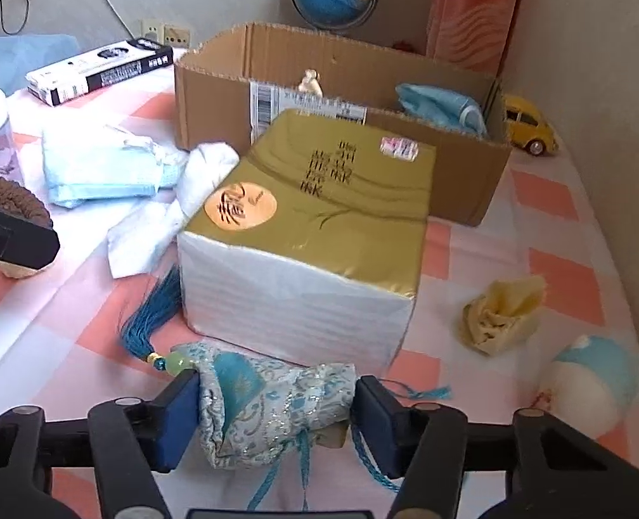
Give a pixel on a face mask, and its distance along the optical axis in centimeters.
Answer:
(435, 106), 33.0 centimeters

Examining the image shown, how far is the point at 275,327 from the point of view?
194 mm

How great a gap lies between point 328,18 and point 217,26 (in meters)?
0.409

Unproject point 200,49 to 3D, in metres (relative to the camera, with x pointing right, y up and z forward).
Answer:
(-0.084, 0.153, 0.312)

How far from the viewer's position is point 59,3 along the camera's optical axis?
4.075 ft

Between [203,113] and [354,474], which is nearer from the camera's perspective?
[354,474]

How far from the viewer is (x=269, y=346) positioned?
0.203m

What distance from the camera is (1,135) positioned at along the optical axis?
0.242 meters

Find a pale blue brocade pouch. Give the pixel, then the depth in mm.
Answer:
(270,409), 126 mm

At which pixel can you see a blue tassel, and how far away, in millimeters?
(149, 308), 214 millimeters

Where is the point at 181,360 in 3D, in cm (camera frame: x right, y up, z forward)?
(-4.2, -3.1, 13.8)

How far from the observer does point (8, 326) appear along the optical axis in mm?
197

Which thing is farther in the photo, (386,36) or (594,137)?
(386,36)

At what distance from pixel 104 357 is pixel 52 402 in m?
0.033

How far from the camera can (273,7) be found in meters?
1.195

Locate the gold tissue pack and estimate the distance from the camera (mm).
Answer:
(314, 232), 185 mm

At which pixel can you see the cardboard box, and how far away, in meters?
(227,92), 0.290 meters

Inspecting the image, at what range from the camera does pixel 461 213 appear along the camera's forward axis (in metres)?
0.304

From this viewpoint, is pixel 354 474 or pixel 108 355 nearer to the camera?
pixel 354 474

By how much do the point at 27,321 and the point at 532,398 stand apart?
25.3cm

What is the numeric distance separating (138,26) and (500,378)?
148.4cm

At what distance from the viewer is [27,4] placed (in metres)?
1.250
